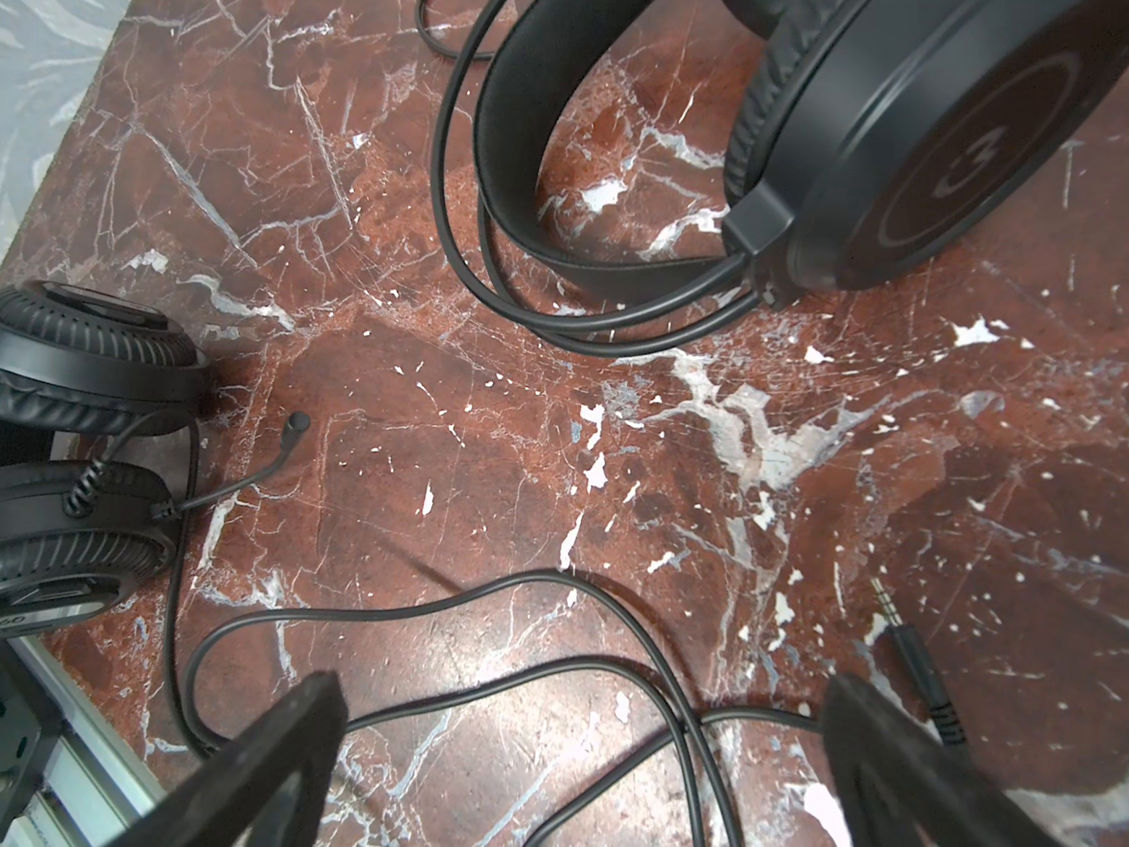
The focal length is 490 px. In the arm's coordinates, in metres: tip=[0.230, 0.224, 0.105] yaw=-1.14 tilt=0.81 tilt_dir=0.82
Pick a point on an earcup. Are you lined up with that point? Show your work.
Earcup: pixel (56, 357)
Where the gripper would land if lowered straight down: (666, 630)
Gap right in the picture ≈ -0.246 m
Gap up in the picture ≈ 0.105 m
Picture right, in the arm's axes = (cos(yaw), sin(yaw)) = (cos(-1.14), sin(-1.14)) = (0.418, -0.909)
Picture up, in the arm's axes = (-sin(yaw), cos(yaw)) = (0.909, 0.418)
Move = gap right × picture right + gap up × picture up = -0.246 × (0.418, -0.909) + 0.105 × (0.909, 0.418) = (-0.007, 0.268) m
New position = tip + move = (0.230, 0.224) + (-0.007, 0.268) = (0.223, 0.492) m
Length of the move = √((-0.007)² + 0.268²) = 0.268 m
Lined up (within 0.02 m)? 0.268 ≥ 0.02, so no
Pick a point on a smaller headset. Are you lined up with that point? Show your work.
Smaller headset: pixel (32, 541)
Where the gripper would land if lowered straight down: (666, 630)
Gap right in the picture ≈ -0.254 m
Gap up in the picture ≈ 0.032 m
Picture right, in the arm's axes = (cos(yaw), sin(yaw)) = (cos(-1.14), sin(-1.14)) = (0.418, -0.909)
Picture up, in the arm's axes = (-sin(yaw), cos(yaw)) = (0.909, 0.418)
Move = gap right × picture right + gap up × picture up = -0.254 × (0.418, -0.909) + 0.032 × (0.909, 0.418) = (-0.077, 0.244) m
New position = tip + move = (0.230, 0.224) + (-0.077, 0.244) = (0.153, 0.468) m
Length of the move = √((-0.077)² + 0.244²) = 0.256 m
Lined up (within 0.02 m)? 0.256 ≥ 0.02, so no
